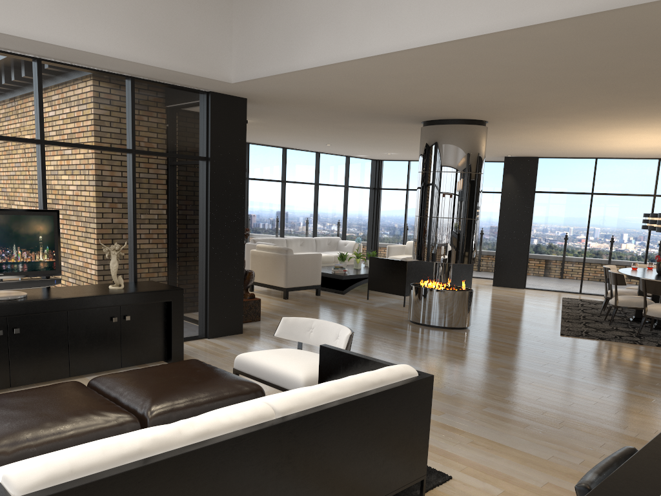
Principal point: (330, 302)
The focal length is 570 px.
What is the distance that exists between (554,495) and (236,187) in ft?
15.4

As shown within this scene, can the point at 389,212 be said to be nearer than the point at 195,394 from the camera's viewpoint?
No

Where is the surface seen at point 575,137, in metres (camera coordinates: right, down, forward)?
(3.67, -2.47, 8.54)

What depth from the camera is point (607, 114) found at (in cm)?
647

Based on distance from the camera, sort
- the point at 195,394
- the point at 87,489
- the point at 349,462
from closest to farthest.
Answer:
the point at 87,489
the point at 349,462
the point at 195,394

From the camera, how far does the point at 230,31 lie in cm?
556

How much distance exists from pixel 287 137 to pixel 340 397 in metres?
8.37

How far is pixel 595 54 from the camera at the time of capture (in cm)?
408

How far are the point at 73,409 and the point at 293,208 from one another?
9.93m

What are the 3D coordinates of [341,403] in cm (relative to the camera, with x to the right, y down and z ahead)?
(5, 44, 248)

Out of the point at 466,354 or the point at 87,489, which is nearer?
the point at 87,489

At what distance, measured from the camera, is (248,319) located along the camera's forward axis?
7.56 metres

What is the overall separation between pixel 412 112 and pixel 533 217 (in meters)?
5.99

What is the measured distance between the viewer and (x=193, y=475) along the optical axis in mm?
1973

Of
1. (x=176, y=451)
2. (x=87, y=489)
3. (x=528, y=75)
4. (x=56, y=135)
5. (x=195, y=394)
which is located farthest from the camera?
(x=56, y=135)

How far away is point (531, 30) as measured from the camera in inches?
142

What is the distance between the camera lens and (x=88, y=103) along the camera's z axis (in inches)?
211

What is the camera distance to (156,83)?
5.75m

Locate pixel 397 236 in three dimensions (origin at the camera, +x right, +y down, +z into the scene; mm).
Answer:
(1685, -1662, 14368)

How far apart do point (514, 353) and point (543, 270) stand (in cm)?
607

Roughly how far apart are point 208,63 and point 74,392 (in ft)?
11.7

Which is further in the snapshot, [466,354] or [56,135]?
[466,354]

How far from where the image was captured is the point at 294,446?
2.30 m
